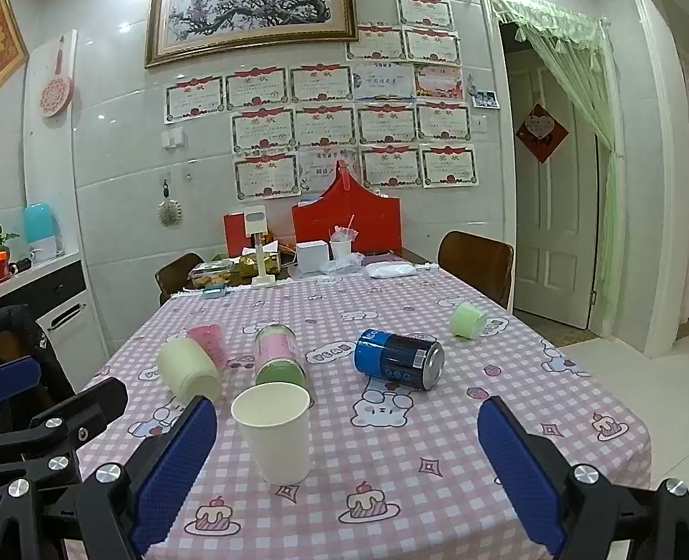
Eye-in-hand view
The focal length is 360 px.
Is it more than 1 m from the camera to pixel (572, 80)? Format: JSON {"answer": true}
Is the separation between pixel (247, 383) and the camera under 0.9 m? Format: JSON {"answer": true}
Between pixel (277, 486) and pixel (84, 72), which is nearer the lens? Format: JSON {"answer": "pixel (277, 486)"}
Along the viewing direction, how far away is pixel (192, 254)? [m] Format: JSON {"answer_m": 1.37}
